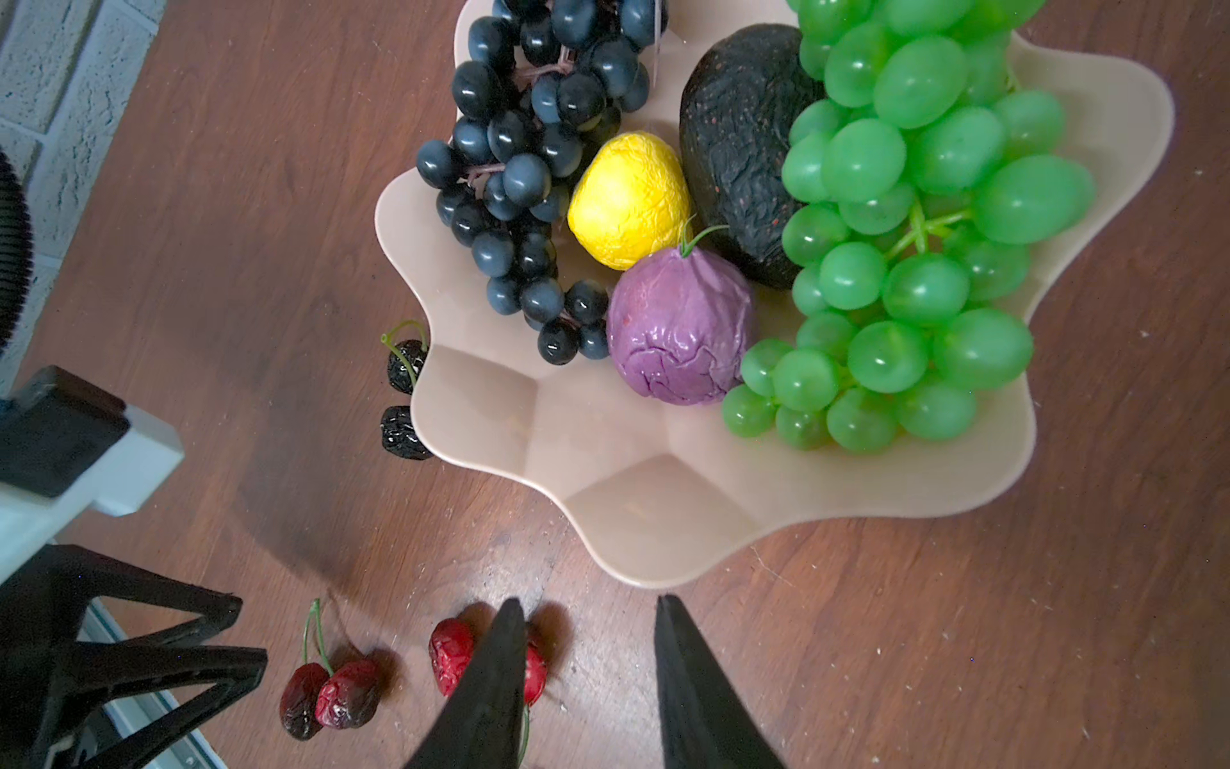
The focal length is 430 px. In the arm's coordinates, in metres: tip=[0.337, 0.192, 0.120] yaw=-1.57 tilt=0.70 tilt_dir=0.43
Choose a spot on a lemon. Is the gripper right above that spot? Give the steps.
Lemon: at (630, 209)
Where the gripper would land: (633, 570)
Error right in the picture ≈ -0.003 m
Error up in the picture ≈ 0.123 m
Picture right, in the arm's axes = (cos(yaw), sin(yaw)) = (cos(-1.57), sin(-1.57)) = (0.001, -1.000)
Picture up, in the arm's axes = (-sin(yaw), cos(yaw)) = (1.000, 0.001)
Move = error right × picture right + error up × picture up = -0.003 × (0.001, -1.000) + 0.123 × (1.000, 0.001) = (0.123, 0.003) m
Goal = tip + move = (0.337, 0.192) + (0.123, 0.003) = (0.460, 0.195) m
Length of the move = √(0.123² + 0.003²) = 0.123 m
Lined up (within 0.02 m)? 0.123 ≥ 0.02, so no
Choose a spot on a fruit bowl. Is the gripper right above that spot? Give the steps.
Fruit bowl: at (668, 492)
Where the gripper would land: (633, 570)
Error right in the picture ≈ 0.007 m
Error up in the picture ≈ 0.020 m
Picture right, in the arm's axes = (cos(yaw), sin(yaw)) = (cos(-1.57), sin(-1.57)) = (0.001, -1.000)
Picture up, in the arm's axes = (-sin(yaw), cos(yaw)) = (1.000, 0.001)
Move = error right × picture right + error up × picture up = 0.007 × (0.001, -1.000) + 0.020 × (1.000, 0.001) = (0.020, -0.007) m
Goal = tip + move = (0.337, 0.192) + (0.020, -0.007) = (0.357, 0.185) m
Length of the move = √(0.020² + (-0.007)²) = 0.021 m
Lined up (within 0.02 m)? 0.021 ≥ 0.02, so no
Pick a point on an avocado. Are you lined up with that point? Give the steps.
Avocado: at (749, 89)
Where the gripper would land: (633, 570)
Error right in the picture ≈ 0.043 m
Error up in the picture ≈ 0.149 m
Picture right, in the arm's axes = (cos(yaw), sin(yaw)) = (cos(-1.57), sin(-1.57)) = (0.001, -1.000)
Picture up, in the arm's axes = (-sin(yaw), cos(yaw)) = (1.000, 0.001)
Move = error right × picture right + error up × picture up = 0.043 × (0.001, -1.000) + 0.149 × (1.000, 0.001) = (0.149, -0.043) m
Goal = tip + move = (0.337, 0.192) + (0.149, -0.043) = (0.486, 0.149) m
Length of the move = √(0.149² + (-0.043)²) = 0.155 m
Lined up (within 0.02 m)? 0.155 ≥ 0.02, so no
